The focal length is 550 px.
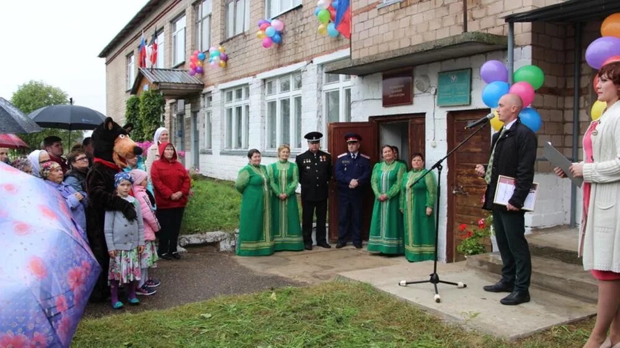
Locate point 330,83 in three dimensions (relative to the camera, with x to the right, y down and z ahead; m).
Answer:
(0.42, -1.85, 11.20)

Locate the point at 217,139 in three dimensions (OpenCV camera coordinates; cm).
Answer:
(-288, -108, 1705)

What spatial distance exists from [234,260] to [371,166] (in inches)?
100

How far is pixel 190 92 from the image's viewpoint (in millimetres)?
18344

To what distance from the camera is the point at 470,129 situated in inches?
282

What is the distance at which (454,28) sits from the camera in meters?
7.16

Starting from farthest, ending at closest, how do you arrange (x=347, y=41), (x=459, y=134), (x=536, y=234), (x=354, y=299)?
(x=347, y=41)
(x=459, y=134)
(x=536, y=234)
(x=354, y=299)

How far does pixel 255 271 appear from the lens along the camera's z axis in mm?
6957

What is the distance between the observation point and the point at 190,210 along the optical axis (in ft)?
31.4

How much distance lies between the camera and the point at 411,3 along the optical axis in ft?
25.9

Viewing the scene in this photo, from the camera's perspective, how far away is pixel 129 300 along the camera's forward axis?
18.1 feet

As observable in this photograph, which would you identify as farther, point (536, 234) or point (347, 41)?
point (347, 41)

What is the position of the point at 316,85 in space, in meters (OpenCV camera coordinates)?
(0.14, -1.86, 11.52)

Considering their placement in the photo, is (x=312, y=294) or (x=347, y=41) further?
(x=347, y=41)

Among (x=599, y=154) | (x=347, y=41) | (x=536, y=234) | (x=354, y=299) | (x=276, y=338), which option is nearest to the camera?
(x=599, y=154)

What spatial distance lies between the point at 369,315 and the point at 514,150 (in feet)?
6.03

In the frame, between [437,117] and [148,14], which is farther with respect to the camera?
[148,14]

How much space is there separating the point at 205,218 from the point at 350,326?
534 cm

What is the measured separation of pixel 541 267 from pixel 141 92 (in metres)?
15.8

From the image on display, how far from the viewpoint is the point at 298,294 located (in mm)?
5383

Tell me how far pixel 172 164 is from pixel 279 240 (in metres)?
1.98

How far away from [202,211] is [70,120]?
2.68 m

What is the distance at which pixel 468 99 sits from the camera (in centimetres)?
689
